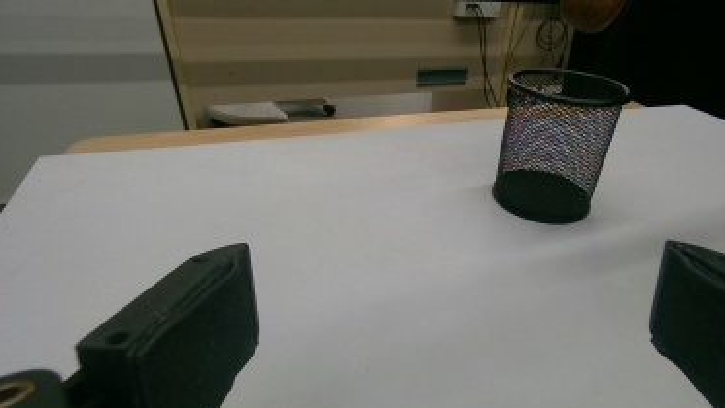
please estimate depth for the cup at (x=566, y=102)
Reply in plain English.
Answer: Around 28.5 cm.
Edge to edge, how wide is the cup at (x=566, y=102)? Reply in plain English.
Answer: It measures about 7.6 cm.
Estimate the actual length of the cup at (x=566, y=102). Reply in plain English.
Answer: I make the cup at (x=566, y=102) about 12.4 cm.
